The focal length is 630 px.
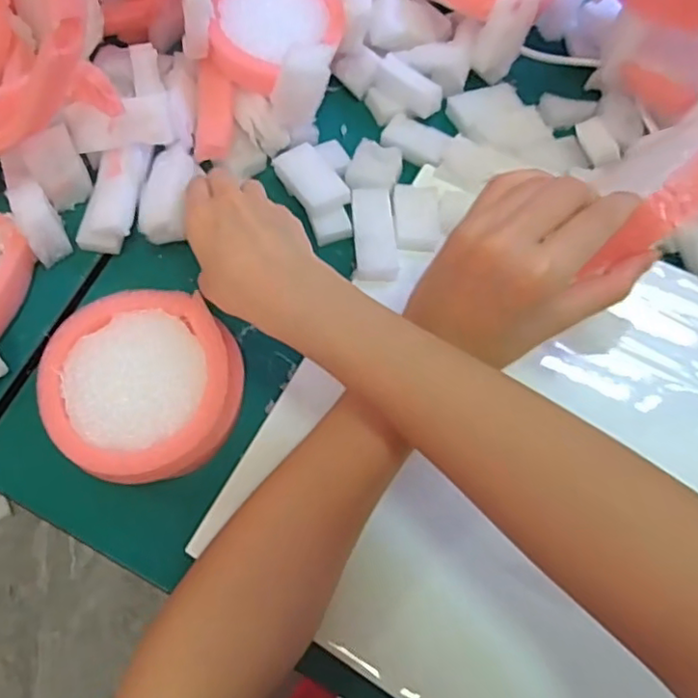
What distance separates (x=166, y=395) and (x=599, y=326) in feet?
0.713

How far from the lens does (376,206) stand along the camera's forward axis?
0.417m

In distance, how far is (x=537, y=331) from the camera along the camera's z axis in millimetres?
299

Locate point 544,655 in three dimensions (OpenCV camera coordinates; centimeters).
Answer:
(8.5, 14.2, 33.8)

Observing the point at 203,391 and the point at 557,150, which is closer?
the point at 203,391

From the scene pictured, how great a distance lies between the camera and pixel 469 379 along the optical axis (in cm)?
27.2

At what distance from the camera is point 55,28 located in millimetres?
282

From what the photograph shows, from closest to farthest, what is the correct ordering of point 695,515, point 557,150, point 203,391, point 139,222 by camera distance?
1. point 695,515
2. point 203,391
3. point 139,222
4. point 557,150

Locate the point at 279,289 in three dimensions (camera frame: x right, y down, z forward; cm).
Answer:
(-3.5, -2.8, 29.0)

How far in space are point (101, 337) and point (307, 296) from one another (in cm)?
12.3

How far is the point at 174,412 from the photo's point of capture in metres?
0.321

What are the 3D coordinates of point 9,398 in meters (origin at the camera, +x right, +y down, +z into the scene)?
(-0.208, 0.030, 0.355)

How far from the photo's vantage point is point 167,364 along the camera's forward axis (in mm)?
329

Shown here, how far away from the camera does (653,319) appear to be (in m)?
0.434

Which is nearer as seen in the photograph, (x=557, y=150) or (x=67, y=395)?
(x=67, y=395)

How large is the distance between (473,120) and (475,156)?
1.62 inches

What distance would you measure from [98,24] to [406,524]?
14.68 inches

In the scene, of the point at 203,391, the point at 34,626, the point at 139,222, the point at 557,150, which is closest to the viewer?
the point at 203,391

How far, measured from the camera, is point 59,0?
0.912 feet

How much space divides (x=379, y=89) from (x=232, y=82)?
0.109 metres

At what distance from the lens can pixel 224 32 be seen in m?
0.404

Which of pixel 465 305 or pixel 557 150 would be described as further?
pixel 557 150

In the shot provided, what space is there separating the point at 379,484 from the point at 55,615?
0.887 meters
